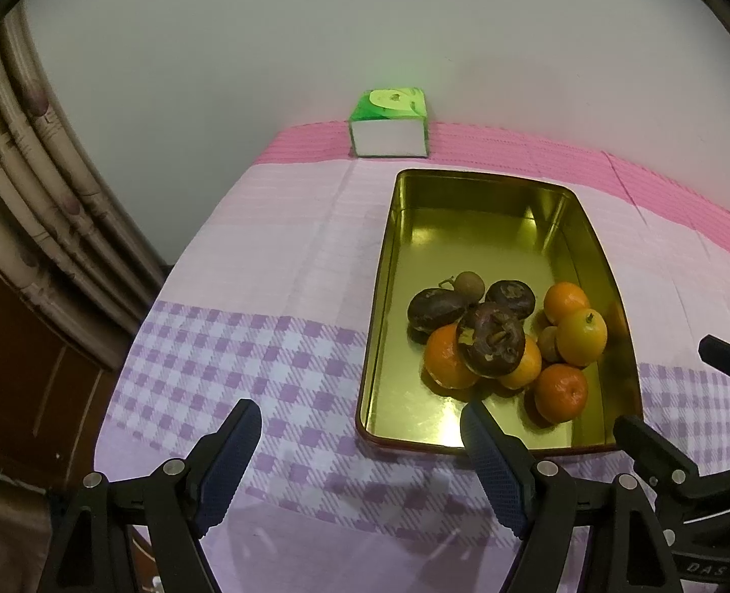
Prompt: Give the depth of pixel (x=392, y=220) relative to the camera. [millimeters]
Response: Somewhere near 242mm.

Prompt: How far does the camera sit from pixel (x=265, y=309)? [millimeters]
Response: About 253mm from the camera.

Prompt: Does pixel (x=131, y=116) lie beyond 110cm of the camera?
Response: No

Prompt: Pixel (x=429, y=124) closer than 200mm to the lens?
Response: No

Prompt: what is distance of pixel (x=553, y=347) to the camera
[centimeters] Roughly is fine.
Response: It's about 18cm away.

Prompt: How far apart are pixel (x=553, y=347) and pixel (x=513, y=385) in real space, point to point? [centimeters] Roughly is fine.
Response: About 4cm apart.

